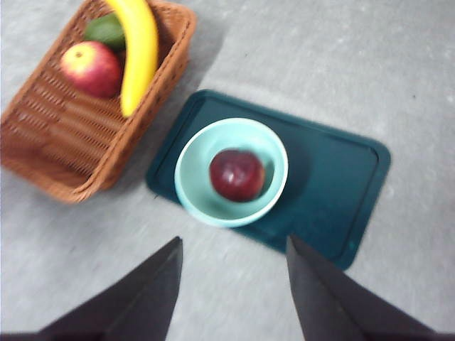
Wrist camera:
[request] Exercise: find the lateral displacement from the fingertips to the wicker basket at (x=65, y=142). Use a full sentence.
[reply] The left/right gap between the gripper fingers and the wicker basket at (x=65, y=142) measures 24.0 centimetres to the left.
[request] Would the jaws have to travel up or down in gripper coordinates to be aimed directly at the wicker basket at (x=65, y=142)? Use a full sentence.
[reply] In the gripper frame, the vertical direction toward the wicker basket at (x=65, y=142) is down.
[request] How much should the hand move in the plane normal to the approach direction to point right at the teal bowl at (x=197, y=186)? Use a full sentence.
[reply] The in-plane displacement from the gripper axis to the teal bowl at (x=197, y=186) amounts to 4.2 centimetres to the left and 7.9 centimetres down.
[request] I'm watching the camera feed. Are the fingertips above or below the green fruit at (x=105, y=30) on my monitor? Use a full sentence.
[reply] In the image, the fingertips are below the green fruit at (x=105, y=30).
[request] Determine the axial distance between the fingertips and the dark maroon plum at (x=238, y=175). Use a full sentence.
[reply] The remaining forward travel before the fingers are even with the dark maroon plum at (x=238, y=175) is 20.2 centimetres.
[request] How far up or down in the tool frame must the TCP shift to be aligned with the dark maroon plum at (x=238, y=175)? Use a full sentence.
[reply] For the arm to point straight at the dark maroon plum at (x=238, y=175), its up/down shift in the gripper frame is 5.4 centimetres down.
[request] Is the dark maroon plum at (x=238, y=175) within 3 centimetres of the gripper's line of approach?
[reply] Nope.
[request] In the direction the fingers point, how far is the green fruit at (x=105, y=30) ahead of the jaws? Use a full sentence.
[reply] The approach-axis offset between the TCP and the green fruit at (x=105, y=30) is 37.3 centimetres.
